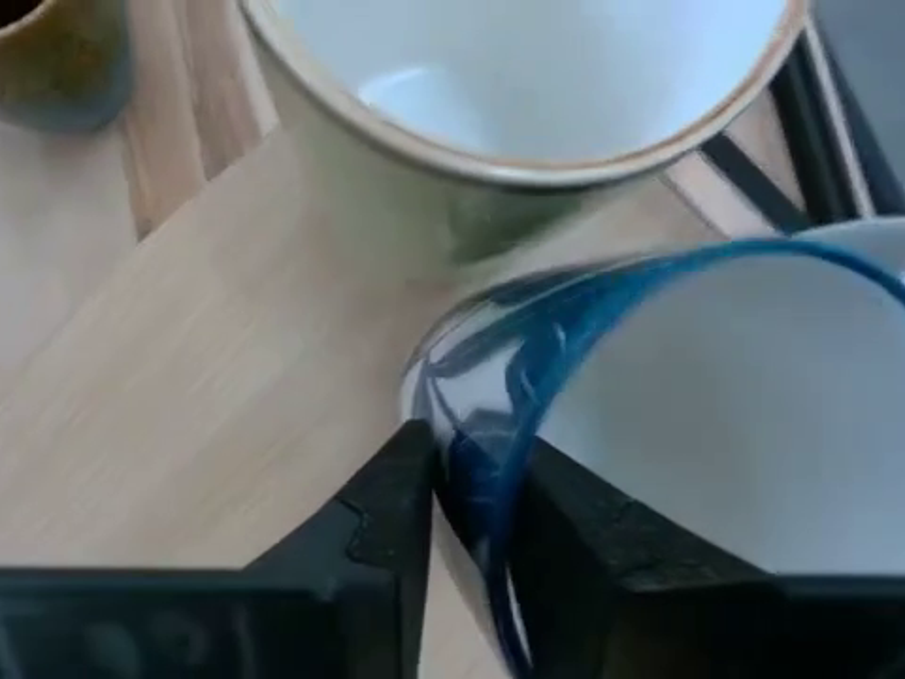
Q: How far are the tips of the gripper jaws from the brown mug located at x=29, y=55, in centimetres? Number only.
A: 23.0
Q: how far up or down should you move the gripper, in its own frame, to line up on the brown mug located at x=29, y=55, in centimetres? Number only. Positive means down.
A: -7.7
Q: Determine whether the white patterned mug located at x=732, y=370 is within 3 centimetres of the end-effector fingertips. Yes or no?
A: no
